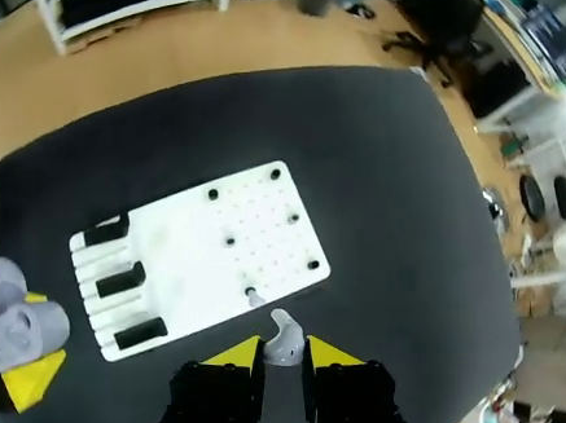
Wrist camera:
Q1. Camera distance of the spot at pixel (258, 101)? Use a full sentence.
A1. The distance between the lens and the spot at pixel (258, 101) is 15.0 inches.

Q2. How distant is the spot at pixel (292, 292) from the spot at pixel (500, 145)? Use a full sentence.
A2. Measured in 3D, the distance from the spot at pixel (500, 145) to the spot at pixel (292, 292) is 91.4 inches.

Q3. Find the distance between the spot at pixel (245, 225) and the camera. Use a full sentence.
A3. In camera coordinates, the spot at pixel (245, 225) has a depth of 12.5 inches.

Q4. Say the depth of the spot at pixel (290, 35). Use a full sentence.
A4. From where the picture was taken, the spot at pixel (290, 35) is about 58.3 inches away.

